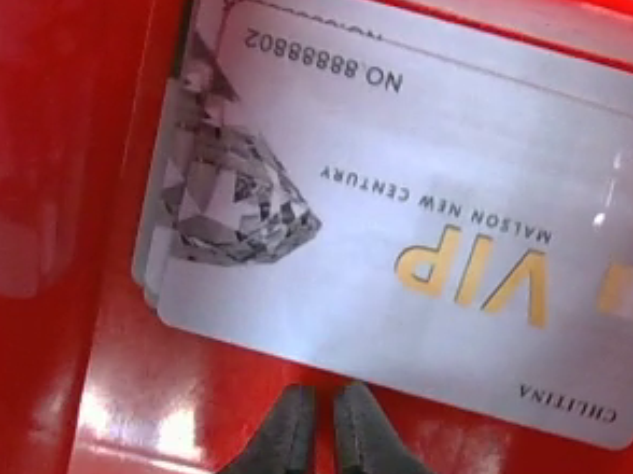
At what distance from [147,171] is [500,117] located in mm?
57

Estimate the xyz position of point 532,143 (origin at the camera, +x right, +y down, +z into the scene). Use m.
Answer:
(0.034, -0.015, 0.134)

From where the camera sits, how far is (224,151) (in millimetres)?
138

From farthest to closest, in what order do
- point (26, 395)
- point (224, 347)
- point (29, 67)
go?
point (224, 347), point (26, 395), point (29, 67)

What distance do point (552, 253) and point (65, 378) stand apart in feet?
0.273

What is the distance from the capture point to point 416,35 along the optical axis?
0.429ft

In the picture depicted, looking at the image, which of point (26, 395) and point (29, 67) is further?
point (26, 395)

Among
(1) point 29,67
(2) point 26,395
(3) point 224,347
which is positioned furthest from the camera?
(3) point 224,347

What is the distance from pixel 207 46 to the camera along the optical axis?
0.133 metres

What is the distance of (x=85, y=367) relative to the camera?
14.9cm

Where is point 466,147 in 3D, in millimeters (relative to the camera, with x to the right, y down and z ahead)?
(24, -14, 135)

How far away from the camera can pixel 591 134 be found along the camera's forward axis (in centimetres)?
13.3

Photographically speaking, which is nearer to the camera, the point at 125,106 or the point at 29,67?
the point at 29,67

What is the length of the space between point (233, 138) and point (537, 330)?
0.060 m

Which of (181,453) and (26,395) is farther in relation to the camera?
(181,453)

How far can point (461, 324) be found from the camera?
0.143 m

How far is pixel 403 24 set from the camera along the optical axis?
13.1 centimetres

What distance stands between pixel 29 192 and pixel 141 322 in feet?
0.146

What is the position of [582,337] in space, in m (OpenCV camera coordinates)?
(0.045, 0.017, 0.142)

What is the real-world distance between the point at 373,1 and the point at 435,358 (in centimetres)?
5.9

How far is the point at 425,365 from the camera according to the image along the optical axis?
0.477 feet

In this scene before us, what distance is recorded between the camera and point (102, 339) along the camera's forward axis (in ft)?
0.485

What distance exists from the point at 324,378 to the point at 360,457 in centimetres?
4.4
